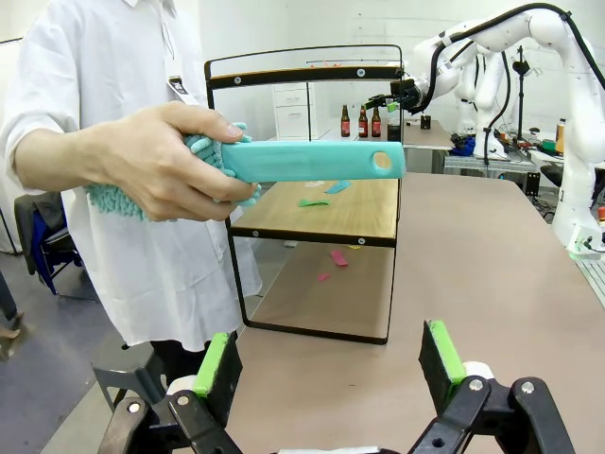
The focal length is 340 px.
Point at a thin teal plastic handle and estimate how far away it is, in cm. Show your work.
Location: (249, 165)
Opposite edges: (224, 162), (404, 158)
Span in pixels = √((404 − 224)² + (162 − 158)²) = 180 px
Actual span ≈ 13.6 cm
Depth = focal length × actual span / span in pixels = 340 × 13.6 / 180 = 25.7 cm
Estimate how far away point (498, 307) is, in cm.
47.4
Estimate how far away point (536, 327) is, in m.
0.420
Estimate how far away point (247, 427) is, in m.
0.335
